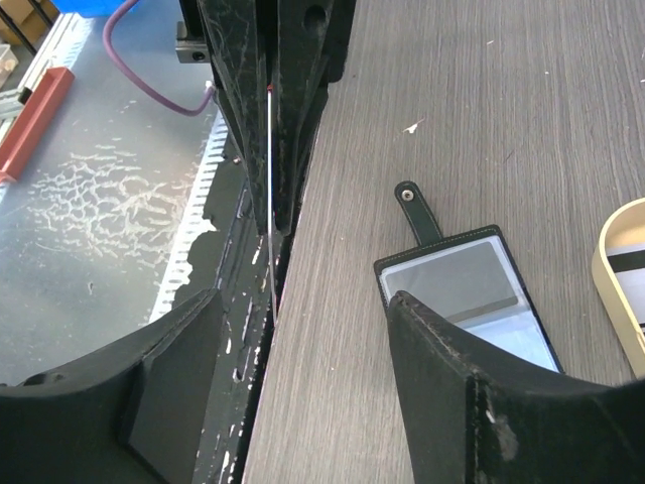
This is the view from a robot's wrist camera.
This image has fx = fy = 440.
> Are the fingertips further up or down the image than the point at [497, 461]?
up
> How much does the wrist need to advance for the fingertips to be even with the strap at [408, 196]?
185 millimetres
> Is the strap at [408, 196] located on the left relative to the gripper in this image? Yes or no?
no
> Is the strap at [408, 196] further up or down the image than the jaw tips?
up
